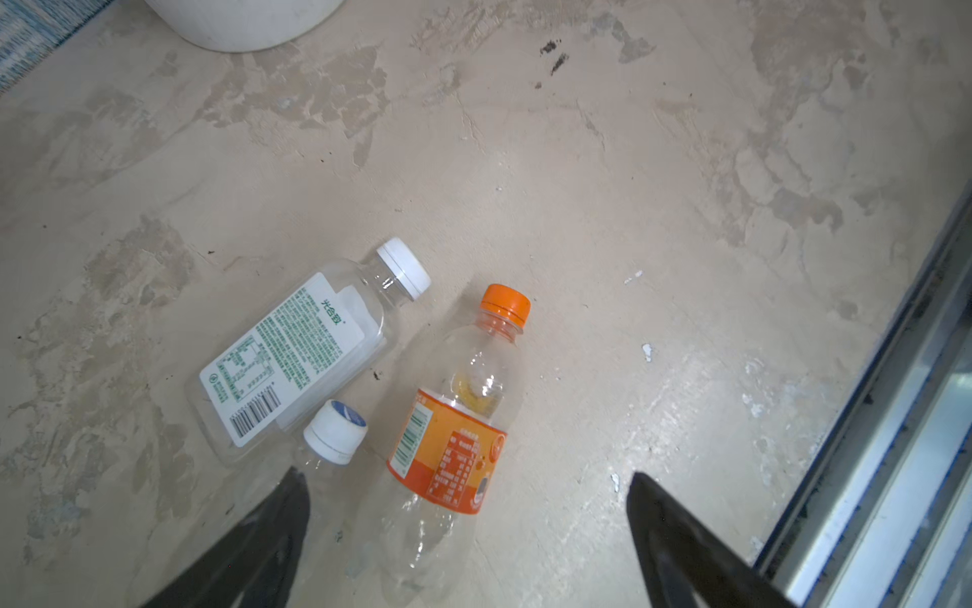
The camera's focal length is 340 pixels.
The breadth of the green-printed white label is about 0.051 meters.
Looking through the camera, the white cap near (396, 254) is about 0.214 meters away.
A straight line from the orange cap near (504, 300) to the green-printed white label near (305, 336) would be 0.122 meters long.
